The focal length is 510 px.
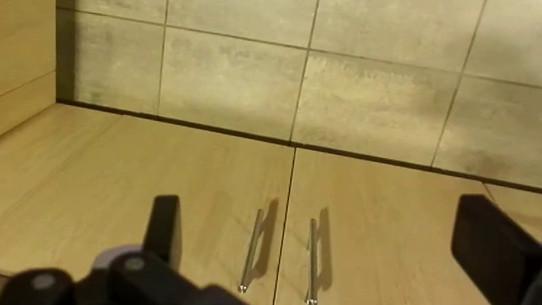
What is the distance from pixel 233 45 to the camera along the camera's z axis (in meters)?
1.225

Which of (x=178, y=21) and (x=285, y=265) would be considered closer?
(x=285, y=265)

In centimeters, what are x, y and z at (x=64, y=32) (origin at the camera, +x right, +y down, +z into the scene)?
(-52.2, -30.4, 124.9)

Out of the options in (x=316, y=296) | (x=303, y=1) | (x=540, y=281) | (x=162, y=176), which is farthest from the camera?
(x=303, y=1)

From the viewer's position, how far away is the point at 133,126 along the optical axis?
1.149m

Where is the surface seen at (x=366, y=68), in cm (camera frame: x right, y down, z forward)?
(21.9, -19.6, 121.9)

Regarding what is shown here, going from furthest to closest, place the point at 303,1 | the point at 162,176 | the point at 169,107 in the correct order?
the point at 169,107 > the point at 303,1 > the point at 162,176

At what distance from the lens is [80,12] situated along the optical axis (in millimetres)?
1229

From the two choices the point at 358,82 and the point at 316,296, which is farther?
the point at 358,82

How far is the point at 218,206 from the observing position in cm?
88.3

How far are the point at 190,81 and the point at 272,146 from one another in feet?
0.913

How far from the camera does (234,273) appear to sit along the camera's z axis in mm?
719

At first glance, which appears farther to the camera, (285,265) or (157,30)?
(157,30)

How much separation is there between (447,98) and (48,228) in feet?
3.017

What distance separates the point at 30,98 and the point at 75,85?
0.217m

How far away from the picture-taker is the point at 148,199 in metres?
0.861

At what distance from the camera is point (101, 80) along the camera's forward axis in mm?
1288

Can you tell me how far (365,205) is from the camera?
0.982 m

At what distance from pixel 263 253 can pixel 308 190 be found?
0.251 metres

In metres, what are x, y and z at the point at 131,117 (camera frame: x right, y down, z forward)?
(-0.335, -0.085, 1.200)

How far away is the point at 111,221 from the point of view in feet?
2.557

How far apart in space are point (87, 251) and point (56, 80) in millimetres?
741

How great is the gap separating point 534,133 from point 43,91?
1141 millimetres
